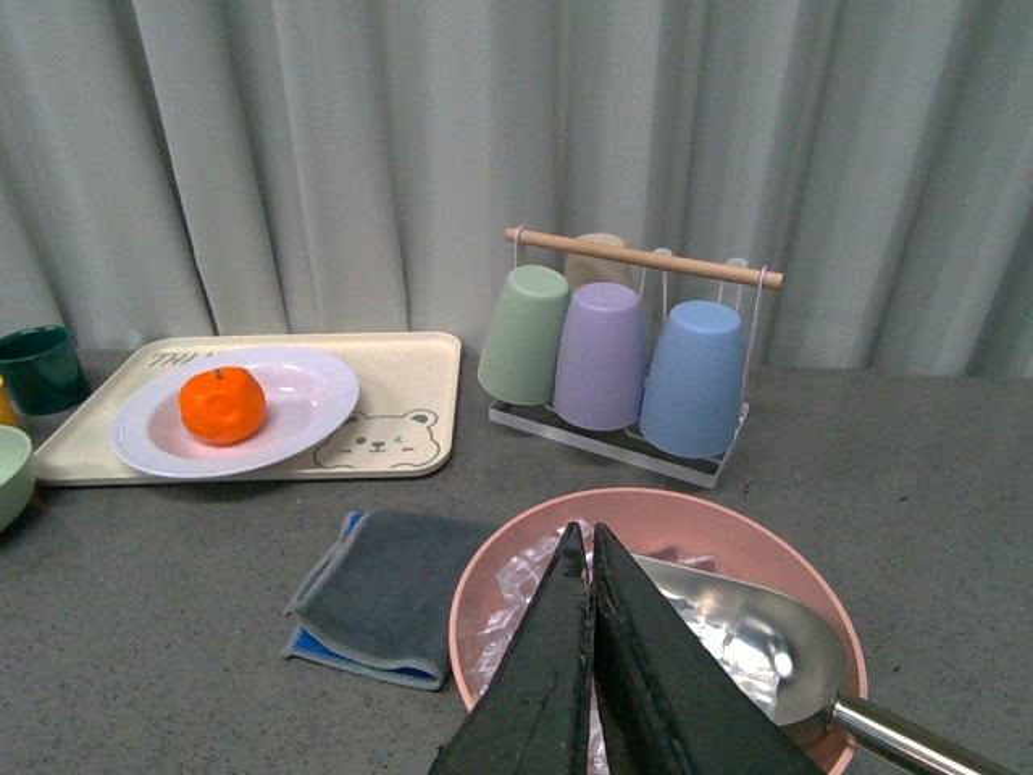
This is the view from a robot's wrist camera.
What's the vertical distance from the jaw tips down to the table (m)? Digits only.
0.291
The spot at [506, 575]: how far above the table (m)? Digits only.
0.080
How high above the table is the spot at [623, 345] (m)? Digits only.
0.132
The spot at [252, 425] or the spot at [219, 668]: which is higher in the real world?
spot at [252, 425]
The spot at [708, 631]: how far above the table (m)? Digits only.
0.085
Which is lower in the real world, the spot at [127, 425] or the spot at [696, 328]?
spot at [127, 425]
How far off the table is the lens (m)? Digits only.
0.362
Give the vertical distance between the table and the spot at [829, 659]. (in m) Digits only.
0.107
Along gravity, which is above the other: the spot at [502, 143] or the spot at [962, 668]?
spot at [502, 143]
